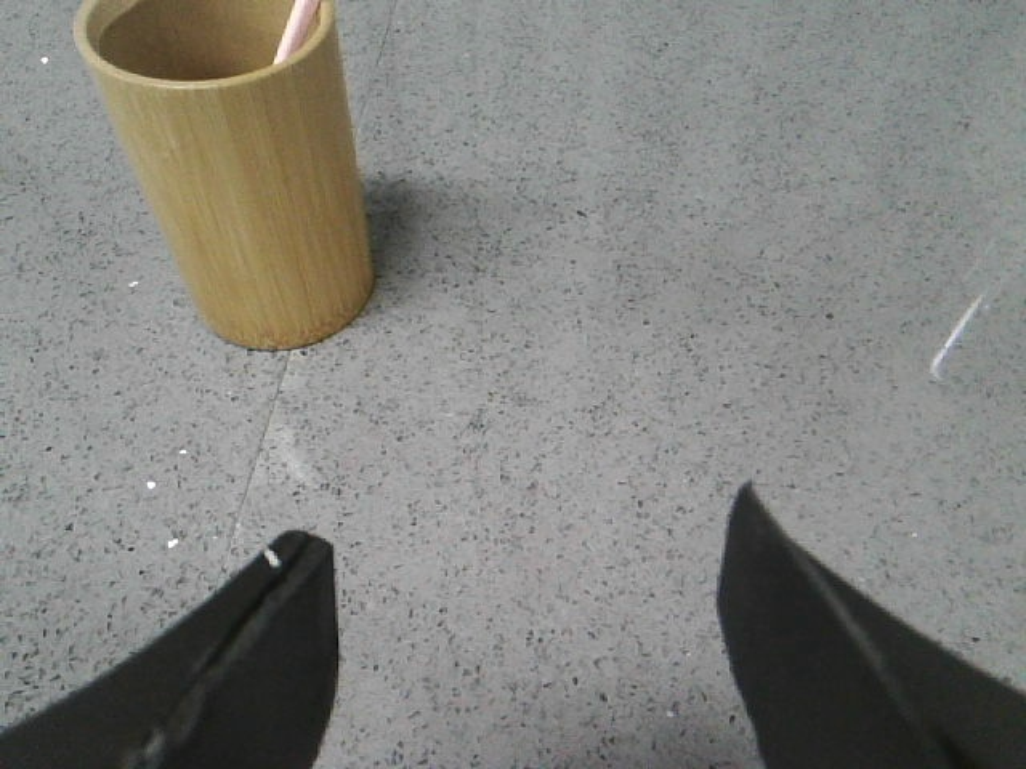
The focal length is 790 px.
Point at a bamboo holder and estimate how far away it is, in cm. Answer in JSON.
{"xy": [241, 193], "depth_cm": 27.0}
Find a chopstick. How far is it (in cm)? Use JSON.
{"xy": [297, 28], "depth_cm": 27.4}
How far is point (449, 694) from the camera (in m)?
0.260
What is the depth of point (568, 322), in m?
0.354
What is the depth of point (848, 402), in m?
0.331
